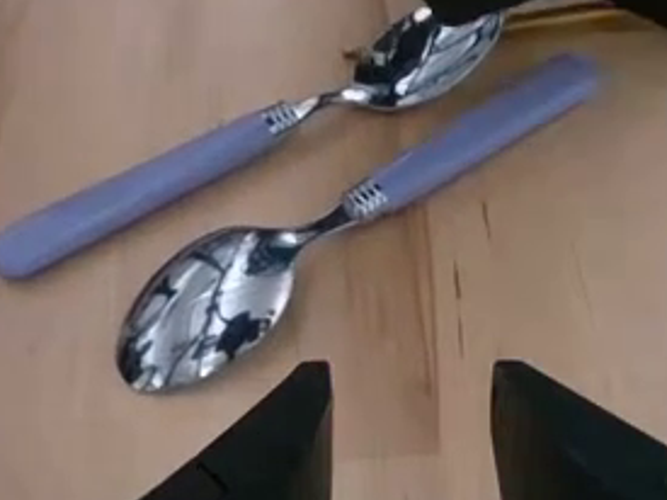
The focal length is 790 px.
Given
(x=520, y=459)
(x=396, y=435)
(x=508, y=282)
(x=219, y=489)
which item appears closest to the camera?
(x=219, y=489)

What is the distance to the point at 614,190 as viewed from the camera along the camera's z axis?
22.4 centimetres

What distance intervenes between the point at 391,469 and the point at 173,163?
0.351ft

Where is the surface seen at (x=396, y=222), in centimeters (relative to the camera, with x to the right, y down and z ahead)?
(1.8, -0.8, 22.3)

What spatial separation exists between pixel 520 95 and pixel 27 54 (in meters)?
0.166

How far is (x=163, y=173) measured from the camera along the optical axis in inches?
8.94

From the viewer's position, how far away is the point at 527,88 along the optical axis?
0.790 feet

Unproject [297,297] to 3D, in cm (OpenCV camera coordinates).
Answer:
(-1.0, 1.3, 21.1)

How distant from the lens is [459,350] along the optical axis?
19.9cm

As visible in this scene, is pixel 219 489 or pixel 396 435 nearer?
pixel 219 489

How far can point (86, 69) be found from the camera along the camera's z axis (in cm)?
26.6

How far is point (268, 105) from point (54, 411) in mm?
113

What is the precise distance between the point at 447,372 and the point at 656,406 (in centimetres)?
5.0

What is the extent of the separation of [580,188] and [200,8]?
0.147m

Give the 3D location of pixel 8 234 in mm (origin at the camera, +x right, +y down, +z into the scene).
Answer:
(-90, -4, 220)

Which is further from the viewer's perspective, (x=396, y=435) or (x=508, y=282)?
(x=508, y=282)

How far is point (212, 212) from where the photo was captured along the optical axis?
22.9 cm

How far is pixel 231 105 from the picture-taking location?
252 mm

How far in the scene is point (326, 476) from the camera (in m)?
0.089

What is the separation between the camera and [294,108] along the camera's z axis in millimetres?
238

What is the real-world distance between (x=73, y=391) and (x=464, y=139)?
128 millimetres

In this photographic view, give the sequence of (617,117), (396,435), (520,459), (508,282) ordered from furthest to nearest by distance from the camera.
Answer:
(617,117) → (508,282) → (396,435) → (520,459)

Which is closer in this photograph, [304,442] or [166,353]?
[304,442]
